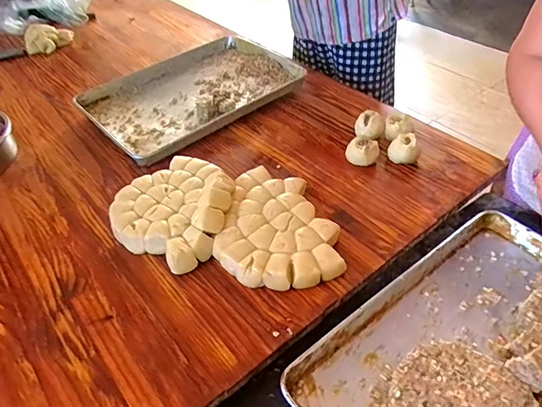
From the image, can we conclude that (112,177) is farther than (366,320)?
Yes

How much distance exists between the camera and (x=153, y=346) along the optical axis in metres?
0.71

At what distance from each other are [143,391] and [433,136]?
88.8cm

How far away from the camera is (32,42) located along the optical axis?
1.71 meters

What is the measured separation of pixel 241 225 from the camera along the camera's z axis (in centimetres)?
84.7

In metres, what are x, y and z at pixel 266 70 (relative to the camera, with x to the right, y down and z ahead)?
(-0.014, -0.434, 1.364)

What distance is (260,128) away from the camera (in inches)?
46.45

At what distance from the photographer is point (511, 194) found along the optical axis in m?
0.98

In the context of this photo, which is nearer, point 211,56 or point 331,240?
point 331,240

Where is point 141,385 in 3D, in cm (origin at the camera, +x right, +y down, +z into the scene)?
(-20.4, 28.5, 65.6)

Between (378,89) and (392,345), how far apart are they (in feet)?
3.24

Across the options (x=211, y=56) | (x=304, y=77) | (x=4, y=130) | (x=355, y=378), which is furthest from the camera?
(x=211, y=56)

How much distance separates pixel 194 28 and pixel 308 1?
0.64 metres

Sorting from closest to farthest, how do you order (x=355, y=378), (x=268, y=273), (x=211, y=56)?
(x=355, y=378), (x=268, y=273), (x=211, y=56)

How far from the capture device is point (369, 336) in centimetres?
74.4

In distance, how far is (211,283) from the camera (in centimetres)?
79.4

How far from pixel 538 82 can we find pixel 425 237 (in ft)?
1.16

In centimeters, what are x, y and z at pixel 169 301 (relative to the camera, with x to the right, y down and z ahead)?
(-18.4, 17.7, 75.6)

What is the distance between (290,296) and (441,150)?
561mm

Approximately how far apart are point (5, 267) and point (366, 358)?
75.3 centimetres

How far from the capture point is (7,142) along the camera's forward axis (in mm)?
1037

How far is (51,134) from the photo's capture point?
1191 millimetres
